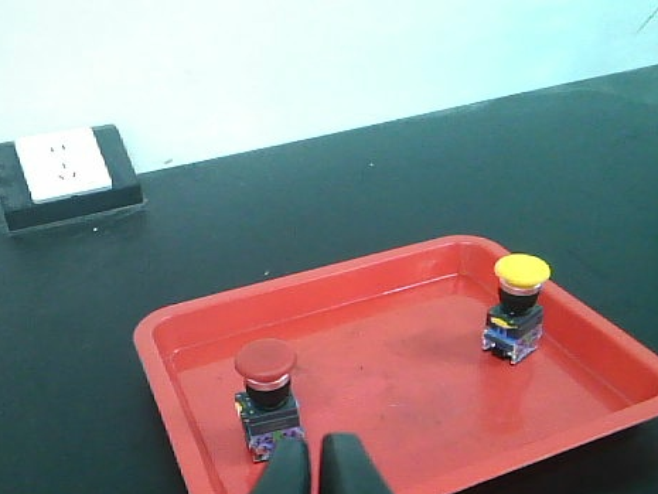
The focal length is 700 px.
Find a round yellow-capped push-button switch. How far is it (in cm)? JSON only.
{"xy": [521, 269], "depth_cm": 50.6}
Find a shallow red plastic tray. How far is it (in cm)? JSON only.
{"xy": [382, 329], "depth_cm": 58.3}
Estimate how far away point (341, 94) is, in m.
0.962
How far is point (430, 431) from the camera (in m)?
0.478
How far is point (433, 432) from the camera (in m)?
0.478
